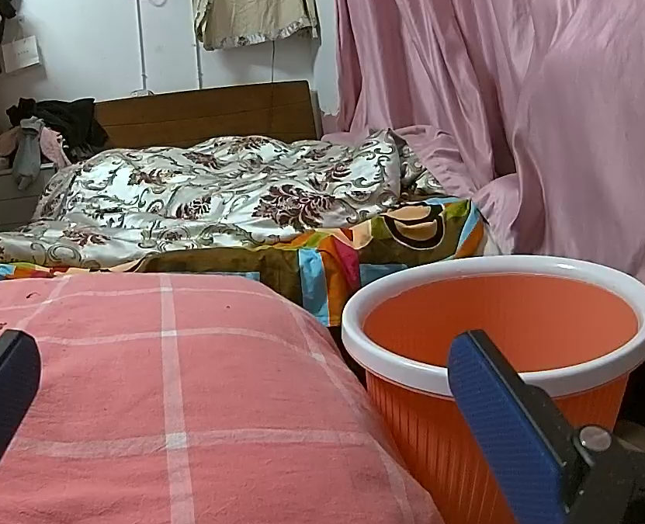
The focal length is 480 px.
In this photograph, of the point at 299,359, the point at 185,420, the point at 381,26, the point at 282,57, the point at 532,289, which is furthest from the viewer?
the point at 282,57

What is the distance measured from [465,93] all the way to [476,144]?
0.15 meters

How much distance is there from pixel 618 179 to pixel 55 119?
2501 mm

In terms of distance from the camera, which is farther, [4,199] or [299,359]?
[4,199]

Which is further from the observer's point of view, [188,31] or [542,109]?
[188,31]

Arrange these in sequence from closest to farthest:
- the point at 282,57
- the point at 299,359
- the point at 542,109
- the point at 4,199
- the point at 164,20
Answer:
the point at 299,359
the point at 542,109
the point at 4,199
the point at 164,20
the point at 282,57

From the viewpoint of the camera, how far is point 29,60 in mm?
2195

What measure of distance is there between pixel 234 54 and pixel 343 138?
107.8cm

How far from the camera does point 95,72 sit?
7.784 feet

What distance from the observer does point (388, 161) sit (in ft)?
4.15

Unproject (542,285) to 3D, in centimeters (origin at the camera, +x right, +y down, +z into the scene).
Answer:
(23.5, 3.0, 47.0)

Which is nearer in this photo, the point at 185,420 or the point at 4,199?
the point at 185,420

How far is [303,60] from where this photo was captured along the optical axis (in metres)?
2.72

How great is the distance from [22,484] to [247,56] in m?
2.81

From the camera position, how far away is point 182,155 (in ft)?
5.27

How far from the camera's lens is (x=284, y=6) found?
2499mm

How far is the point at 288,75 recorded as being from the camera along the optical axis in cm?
271.5

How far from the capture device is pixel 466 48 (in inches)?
49.01

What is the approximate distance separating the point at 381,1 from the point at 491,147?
78.6cm

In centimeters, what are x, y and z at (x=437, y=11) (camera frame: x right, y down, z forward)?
(36.6, -71.4, 123.7)

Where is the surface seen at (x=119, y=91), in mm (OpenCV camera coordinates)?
(-1156, -975, 2447)

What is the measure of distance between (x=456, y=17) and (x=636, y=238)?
1.00m

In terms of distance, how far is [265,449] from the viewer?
8.10 inches
